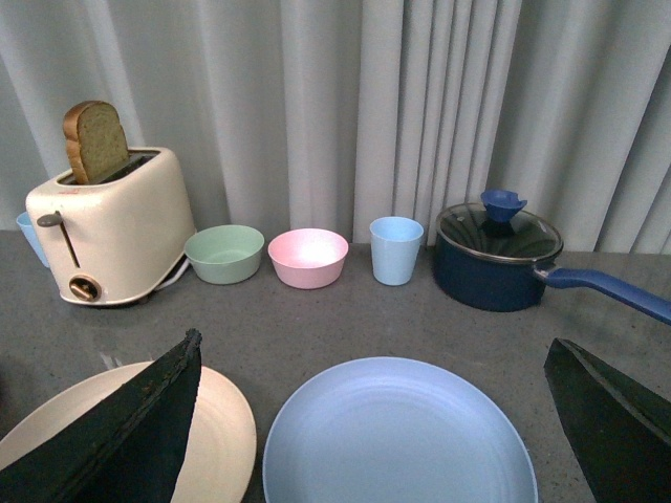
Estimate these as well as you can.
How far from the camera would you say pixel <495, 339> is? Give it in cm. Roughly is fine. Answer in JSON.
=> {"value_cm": 50}
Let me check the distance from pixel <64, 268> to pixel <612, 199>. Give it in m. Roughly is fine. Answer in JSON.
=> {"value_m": 0.78}
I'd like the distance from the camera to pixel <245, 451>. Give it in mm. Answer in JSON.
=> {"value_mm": 349}
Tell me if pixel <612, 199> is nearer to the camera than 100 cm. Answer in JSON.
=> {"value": true}
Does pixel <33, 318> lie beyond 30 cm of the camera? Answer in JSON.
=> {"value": true}
